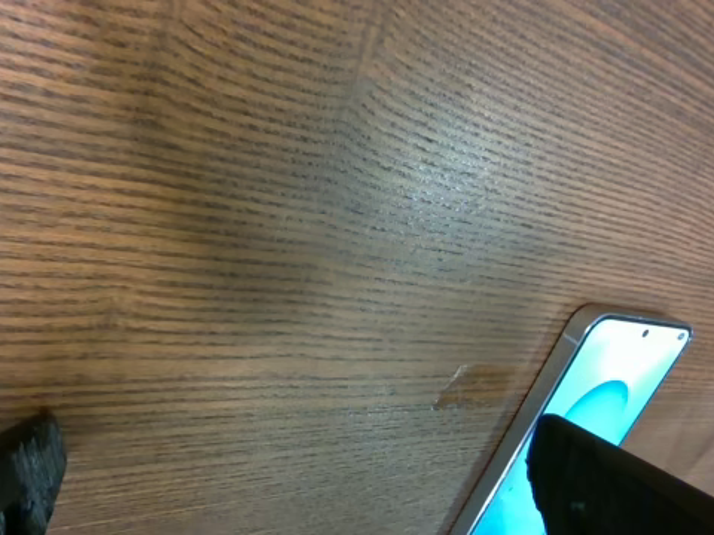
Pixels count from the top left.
Which way must you shift to be aligned with the phone near (619,347): left or right?
right
How far should I advance the hand so its fingertips are level with the phone near (619,347)?
6.8 centimetres
